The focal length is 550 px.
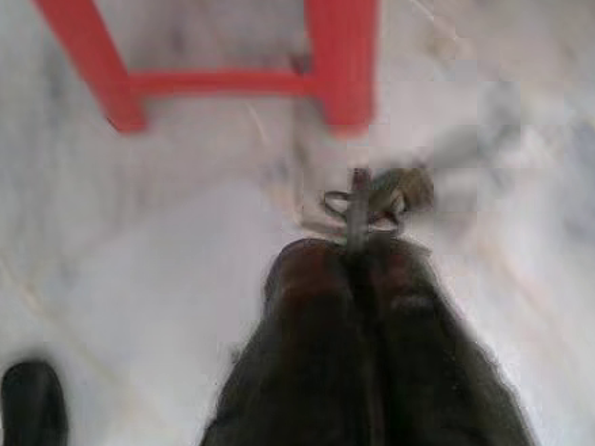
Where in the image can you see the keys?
(369, 195)

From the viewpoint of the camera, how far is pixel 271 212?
682 mm

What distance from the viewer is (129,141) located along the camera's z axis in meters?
0.702

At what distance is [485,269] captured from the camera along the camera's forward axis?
2.196 feet

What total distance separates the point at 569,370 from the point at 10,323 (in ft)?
2.258

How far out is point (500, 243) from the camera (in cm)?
67.3

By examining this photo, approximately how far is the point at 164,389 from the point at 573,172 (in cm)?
57.5

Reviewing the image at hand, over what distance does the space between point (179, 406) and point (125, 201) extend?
261 millimetres

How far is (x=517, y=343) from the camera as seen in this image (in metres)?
0.659

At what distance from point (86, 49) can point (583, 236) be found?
0.605m

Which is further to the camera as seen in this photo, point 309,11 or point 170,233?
point 170,233

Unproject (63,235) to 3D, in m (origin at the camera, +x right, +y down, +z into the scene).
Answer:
(-0.296, 0.015, 0.688)

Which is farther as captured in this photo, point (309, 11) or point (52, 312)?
point (52, 312)

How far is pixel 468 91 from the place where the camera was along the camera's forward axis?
2.298 feet

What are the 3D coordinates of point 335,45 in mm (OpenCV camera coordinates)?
(33, -156, 480)

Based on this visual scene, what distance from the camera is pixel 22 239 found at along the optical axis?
0.689m

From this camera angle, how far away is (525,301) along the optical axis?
0.664 metres
